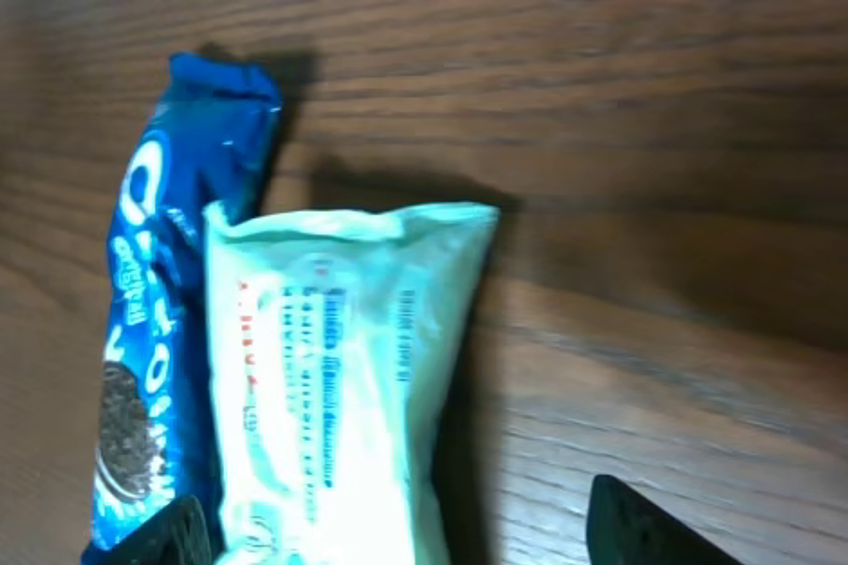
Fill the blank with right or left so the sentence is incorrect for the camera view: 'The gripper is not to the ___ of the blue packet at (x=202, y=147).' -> right
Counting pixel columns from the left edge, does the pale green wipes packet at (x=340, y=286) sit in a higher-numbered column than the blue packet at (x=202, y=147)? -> yes
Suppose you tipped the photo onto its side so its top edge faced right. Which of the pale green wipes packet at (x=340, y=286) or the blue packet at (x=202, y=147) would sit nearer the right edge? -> the blue packet
